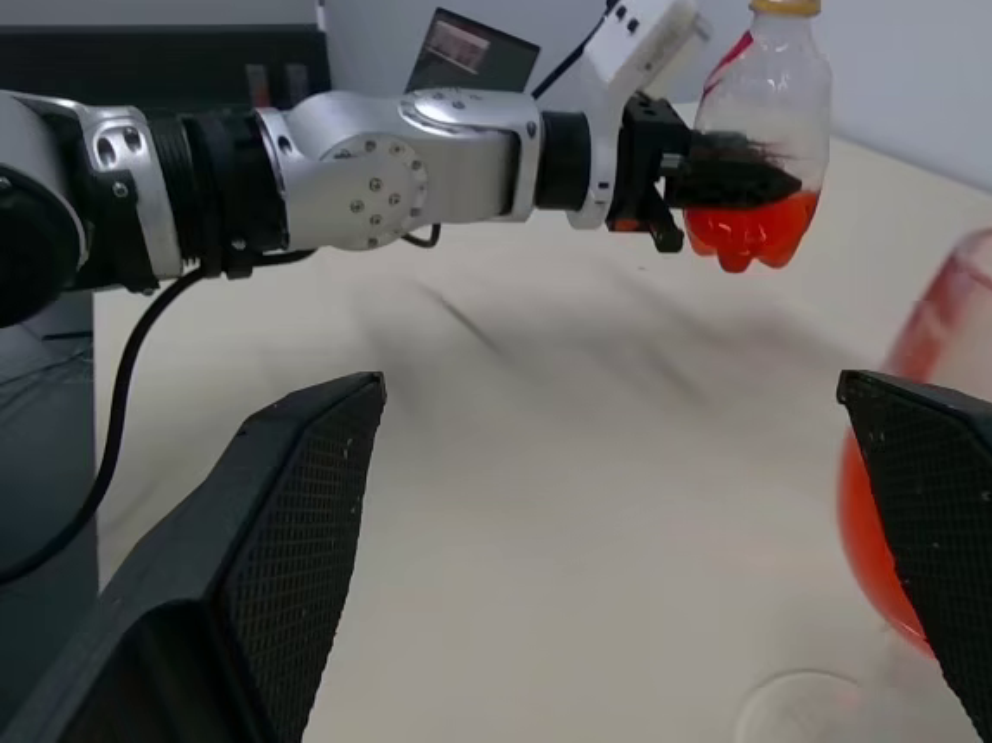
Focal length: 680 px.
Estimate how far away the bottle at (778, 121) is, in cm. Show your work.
Real size ≈ 6.2 cm
Edges: (698, 112), (829, 127)
Size in the image = √((829 − 698)² + (127 − 112)²) = 132 px
Depth = focal length × real size / size in the image = 680 × 6.2 / 132 = 31.9 cm
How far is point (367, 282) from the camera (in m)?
0.45
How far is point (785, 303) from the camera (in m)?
0.46
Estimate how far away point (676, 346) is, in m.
0.41
